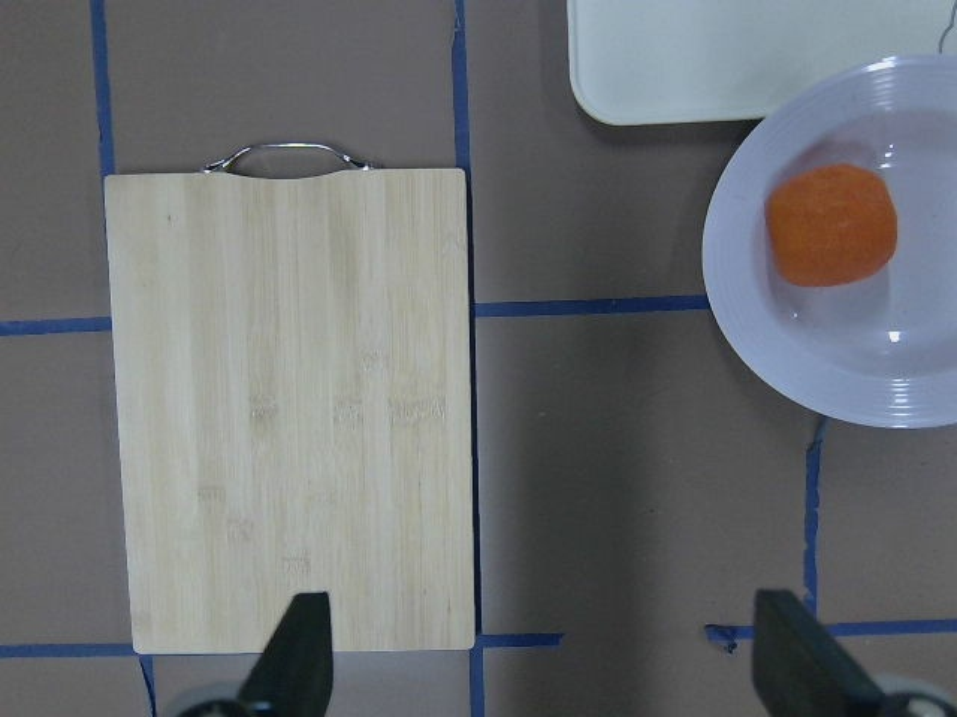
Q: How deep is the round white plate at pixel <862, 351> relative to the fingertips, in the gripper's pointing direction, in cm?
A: Roughly 31.9 centimetres ahead of the tips.
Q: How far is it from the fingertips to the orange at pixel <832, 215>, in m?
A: Distance is 0.366 metres.
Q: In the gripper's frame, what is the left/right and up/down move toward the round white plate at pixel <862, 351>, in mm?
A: The sideways and vertical offset from the gripper's axis to the round white plate at pixel <862, 351> is 244 millimetres right and 28 millimetres up.
